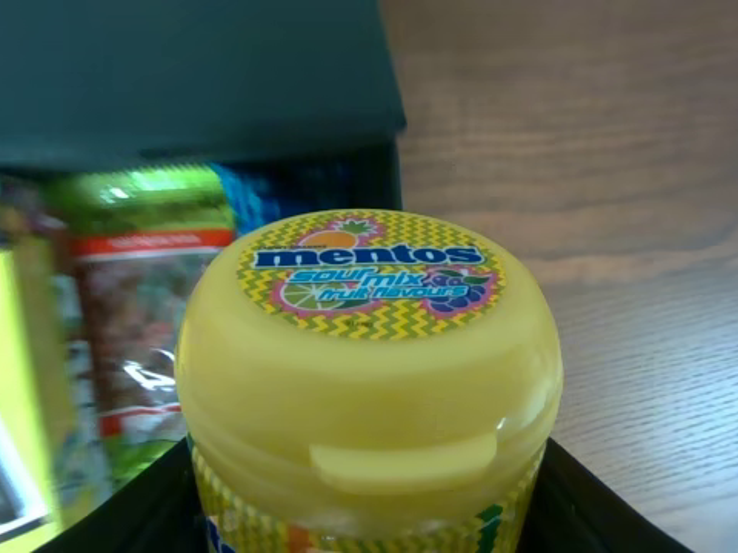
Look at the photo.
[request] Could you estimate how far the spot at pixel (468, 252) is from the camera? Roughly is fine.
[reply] The depth is 8 centimeters.
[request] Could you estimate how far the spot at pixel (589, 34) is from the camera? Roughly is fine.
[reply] The depth is 25 centimeters.
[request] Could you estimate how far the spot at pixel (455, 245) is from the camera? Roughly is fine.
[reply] The depth is 8 centimeters.
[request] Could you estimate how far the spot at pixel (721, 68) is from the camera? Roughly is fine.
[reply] The depth is 28 centimeters.
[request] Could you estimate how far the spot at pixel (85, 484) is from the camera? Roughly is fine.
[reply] The depth is 16 centimeters.
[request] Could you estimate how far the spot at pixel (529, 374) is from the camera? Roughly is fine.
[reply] The depth is 6 centimeters.
